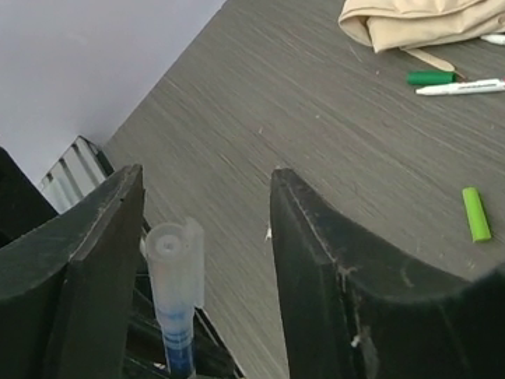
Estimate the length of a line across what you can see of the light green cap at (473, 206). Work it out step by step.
Actual size ≈ 4.2 cm
Edges: (469, 186), (482, 240)
Apparent size = √((482 − 469)² + (240 − 186)²) = 56 px
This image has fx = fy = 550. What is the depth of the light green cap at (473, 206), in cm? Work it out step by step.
Depth = focal length × actual size ÷ apparent size = 550 × 4.2 ÷ 56 = 41.2 cm
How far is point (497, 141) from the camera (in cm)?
43.2
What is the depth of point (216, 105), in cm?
67.0
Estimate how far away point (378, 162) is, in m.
0.490
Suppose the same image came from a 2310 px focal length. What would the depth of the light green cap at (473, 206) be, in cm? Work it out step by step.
Depth = focal length × actual size ÷ apparent size = 2310 × 4.2 ÷ 56 = 173.2 cm
